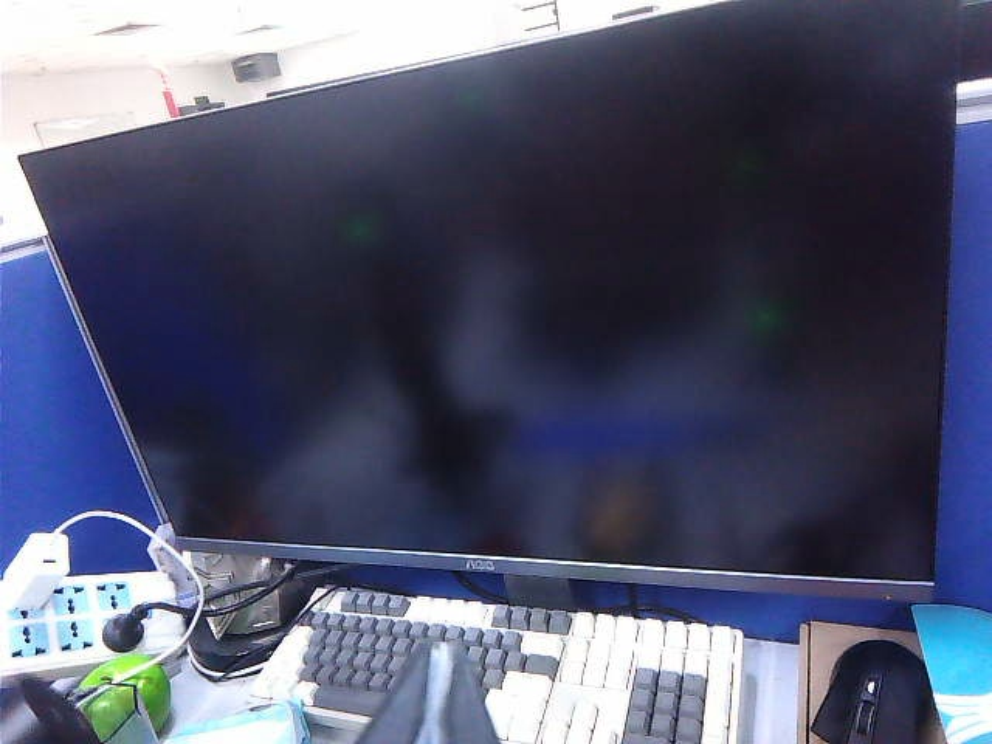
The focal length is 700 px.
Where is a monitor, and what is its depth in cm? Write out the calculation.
Pixel: (512, 310)
Edge pixels: (68, 283), (944, 294)
Span in the image = √((944 − 68)² + (294 − 283)²) = 876 px
Actual span ≈ 59.0 cm
Depth = focal length × actual span ÷ span in the image = 700 × 59.0 ÷ 876 = 47.1 cm
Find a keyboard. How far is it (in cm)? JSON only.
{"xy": [527, 668], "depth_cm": 61.4}
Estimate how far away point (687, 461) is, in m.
0.466
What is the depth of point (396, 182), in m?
0.430
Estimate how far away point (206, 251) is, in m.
0.493
